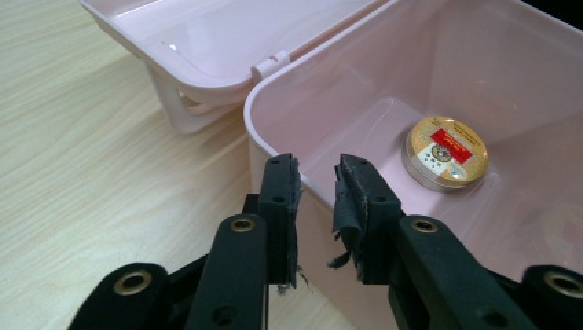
How wide do my fingers need to spread to hold the round tin? Use millimeters. That'd be about 68 millimetres.
The lid near x=201, y=39 or the box near x=472, y=61, farther from camera? That would be the box.
